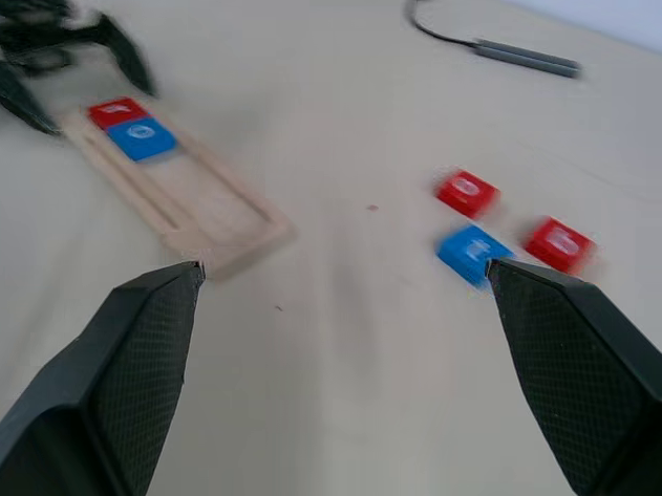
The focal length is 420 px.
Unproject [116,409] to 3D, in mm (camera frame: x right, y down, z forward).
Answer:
(-32, 24, 61)

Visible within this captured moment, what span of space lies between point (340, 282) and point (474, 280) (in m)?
0.07

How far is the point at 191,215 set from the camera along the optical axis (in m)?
0.24

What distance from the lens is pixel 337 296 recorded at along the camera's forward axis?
0.721 ft

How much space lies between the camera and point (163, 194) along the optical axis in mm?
246

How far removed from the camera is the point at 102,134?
277 mm

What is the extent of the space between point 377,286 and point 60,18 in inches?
11.21

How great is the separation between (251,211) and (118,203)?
0.254ft

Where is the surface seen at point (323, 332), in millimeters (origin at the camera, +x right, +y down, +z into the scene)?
(-4, 42, 204)

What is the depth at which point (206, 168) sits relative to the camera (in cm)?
27.0

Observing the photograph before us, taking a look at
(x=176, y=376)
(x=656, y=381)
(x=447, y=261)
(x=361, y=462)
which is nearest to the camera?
(x=656, y=381)

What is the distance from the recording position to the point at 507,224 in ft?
0.88

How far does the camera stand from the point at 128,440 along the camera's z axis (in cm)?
6.4

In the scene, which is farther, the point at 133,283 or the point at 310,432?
the point at 310,432

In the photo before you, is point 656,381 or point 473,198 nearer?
point 656,381

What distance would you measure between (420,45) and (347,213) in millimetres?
288

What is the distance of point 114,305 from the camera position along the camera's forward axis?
0.07 m

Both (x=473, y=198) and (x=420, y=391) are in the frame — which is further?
(x=473, y=198)

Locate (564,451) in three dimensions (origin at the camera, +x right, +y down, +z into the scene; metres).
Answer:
(0.041, 0.036, 0.073)

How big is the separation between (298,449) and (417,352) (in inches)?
2.77

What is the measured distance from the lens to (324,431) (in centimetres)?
17.0

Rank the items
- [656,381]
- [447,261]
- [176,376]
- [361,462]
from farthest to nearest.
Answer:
[447,261] → [361,462] → [176,376] → [656,381]

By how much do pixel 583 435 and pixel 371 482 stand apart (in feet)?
0.36
